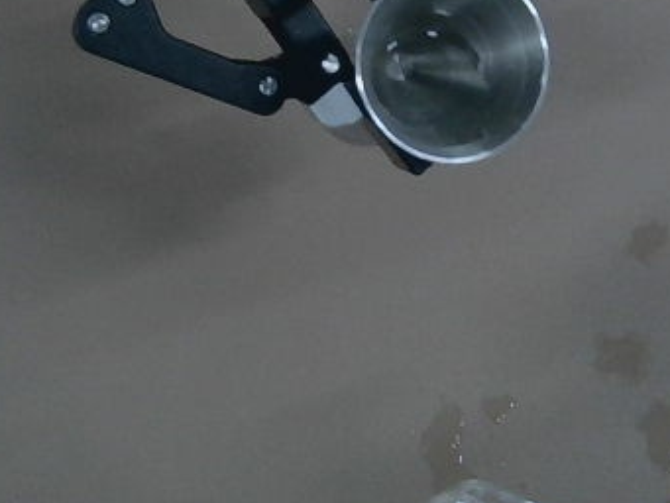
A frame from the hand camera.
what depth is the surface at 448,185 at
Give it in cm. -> 40.0 centimetres, roughly.
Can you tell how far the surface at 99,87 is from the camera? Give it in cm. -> It's about 43.3 centimetres away.
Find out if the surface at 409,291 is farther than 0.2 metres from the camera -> Yes
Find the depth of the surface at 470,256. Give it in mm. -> Maybe 390 millimetres.
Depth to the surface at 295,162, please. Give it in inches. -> 16.2 inches, roughly.
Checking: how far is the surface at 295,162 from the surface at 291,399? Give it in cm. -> It comes to 10.6 centimetres.
